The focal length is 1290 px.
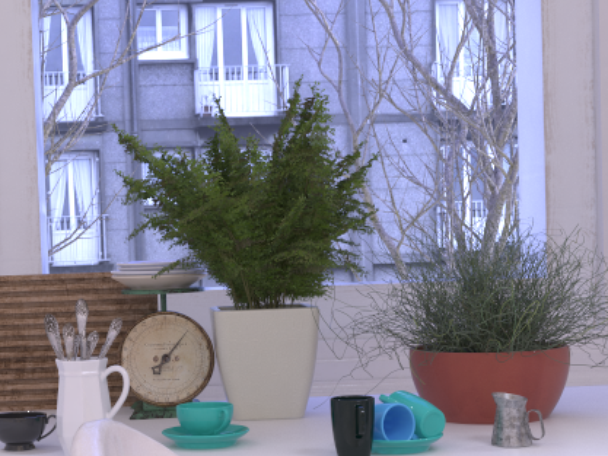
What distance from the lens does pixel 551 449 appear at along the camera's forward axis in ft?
5.44

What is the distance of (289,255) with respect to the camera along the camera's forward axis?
1.94 m

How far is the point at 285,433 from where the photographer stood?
1.85 metres

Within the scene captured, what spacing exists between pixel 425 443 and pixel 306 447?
0.55 ft

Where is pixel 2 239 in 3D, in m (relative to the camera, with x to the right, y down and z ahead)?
(-0.60, 0.02, 2.54)

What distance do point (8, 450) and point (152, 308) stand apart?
0.53m

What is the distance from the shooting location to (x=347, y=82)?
19.6 ft

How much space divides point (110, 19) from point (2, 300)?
383 centimetres

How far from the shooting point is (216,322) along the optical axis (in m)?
1.97

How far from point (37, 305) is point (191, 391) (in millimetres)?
338

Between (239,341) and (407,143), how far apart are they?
412 cm

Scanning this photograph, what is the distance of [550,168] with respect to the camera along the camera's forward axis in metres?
2.68

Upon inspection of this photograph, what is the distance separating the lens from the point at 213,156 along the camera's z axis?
1.99 metres

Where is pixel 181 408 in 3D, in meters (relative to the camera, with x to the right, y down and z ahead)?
(-0.17, 0.25, 1.73)

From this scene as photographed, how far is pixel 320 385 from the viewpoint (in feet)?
8.43

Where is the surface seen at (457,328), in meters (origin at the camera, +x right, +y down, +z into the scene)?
(0.22, 0.15, 1.92)

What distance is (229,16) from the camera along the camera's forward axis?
5.93 m
